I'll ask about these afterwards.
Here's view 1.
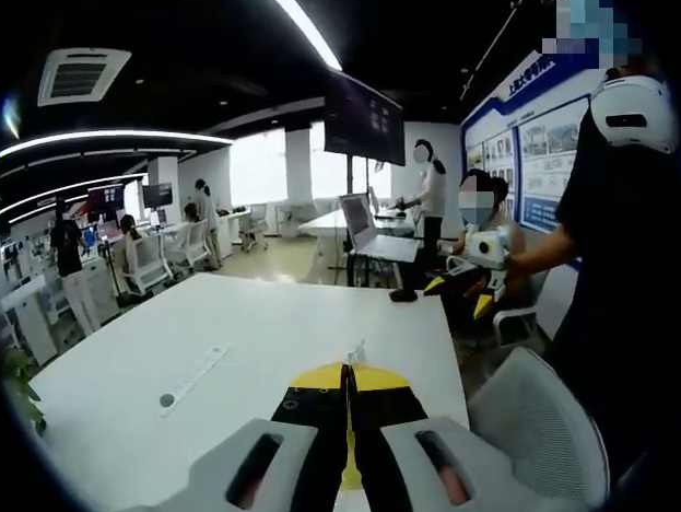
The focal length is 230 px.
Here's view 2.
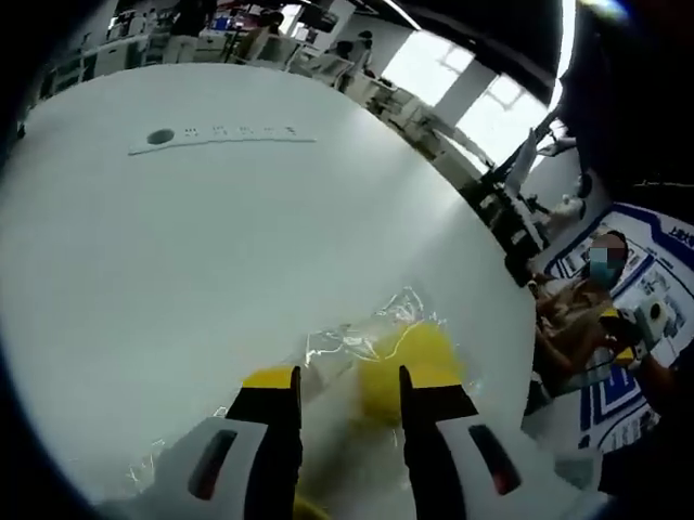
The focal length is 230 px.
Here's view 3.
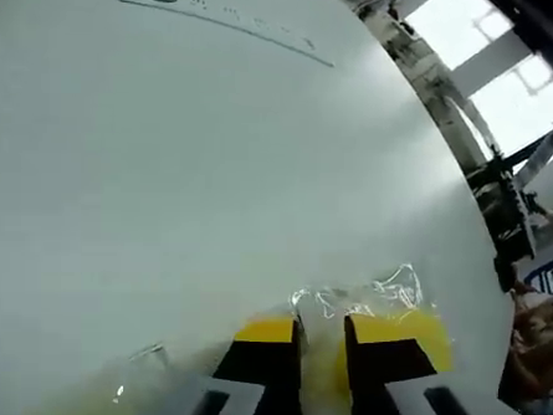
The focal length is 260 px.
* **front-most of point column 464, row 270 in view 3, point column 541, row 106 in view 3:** point column 464, row 270 in view 3
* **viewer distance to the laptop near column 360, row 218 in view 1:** 107 cm
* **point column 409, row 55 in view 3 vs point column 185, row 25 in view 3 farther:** point column 409, row 55 in view 3
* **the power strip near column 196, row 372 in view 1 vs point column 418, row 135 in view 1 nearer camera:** the power strip near column 196, row 372 in view 1
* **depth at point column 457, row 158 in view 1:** 402 cm
